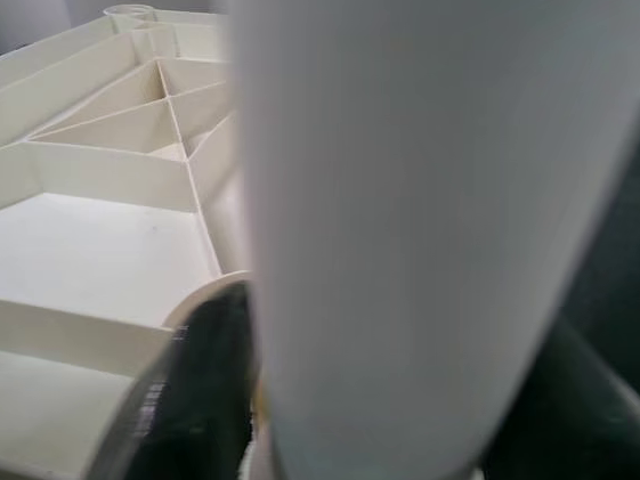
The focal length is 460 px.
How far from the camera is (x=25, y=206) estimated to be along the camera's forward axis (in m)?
0.294

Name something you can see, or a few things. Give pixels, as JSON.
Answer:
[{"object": "leg", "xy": [408, 206]}]

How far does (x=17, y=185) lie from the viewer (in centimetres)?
30.2

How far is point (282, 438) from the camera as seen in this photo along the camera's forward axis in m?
0.066

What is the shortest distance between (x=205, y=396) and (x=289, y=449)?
15mm

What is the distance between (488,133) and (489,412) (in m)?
0.035

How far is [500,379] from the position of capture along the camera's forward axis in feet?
0.186

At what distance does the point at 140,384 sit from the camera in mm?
63

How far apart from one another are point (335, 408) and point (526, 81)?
0.139 ft

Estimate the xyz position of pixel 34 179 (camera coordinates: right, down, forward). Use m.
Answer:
(-0.192, -0.041, 0.309)

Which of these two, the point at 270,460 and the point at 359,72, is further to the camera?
the point at 270,460

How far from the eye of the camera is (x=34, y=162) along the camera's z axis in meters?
0.311

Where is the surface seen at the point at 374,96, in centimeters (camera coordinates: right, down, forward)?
(0.5, -1.4, 4.5)

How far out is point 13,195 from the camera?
298mm

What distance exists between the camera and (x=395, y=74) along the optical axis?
4.4 centimetres

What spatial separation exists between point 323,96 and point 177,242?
238 millimetres

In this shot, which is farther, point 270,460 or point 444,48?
point 270,460
